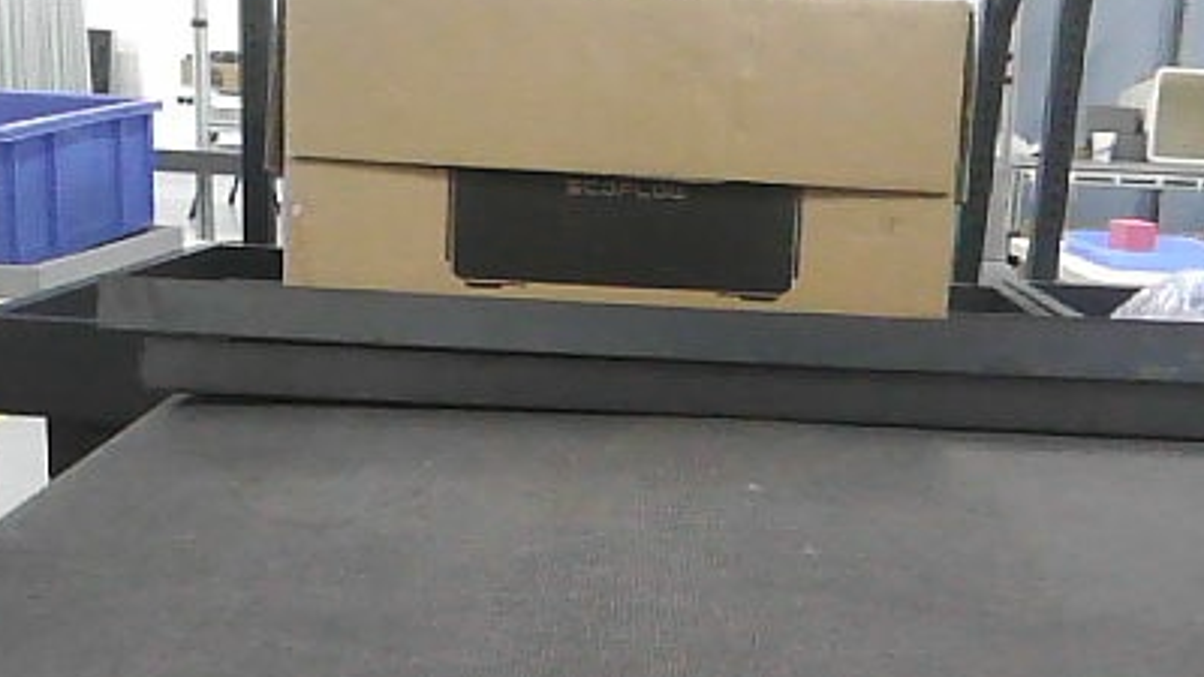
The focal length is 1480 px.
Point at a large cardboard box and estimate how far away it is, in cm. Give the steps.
Position in the image: (507, 136)
Endpoints: (286, 124), (959, 157)
Size in the image = sqrt((959 - 286)^2 + (157 - 124)^2) = 674 px
True size: about 44.6 cm
Distance = focal length * true size / size in the image = 1480 * 44.6 / 674 = 97.9 cm
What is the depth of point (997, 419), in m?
1.01
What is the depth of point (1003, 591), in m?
0.70
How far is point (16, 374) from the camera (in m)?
1.36
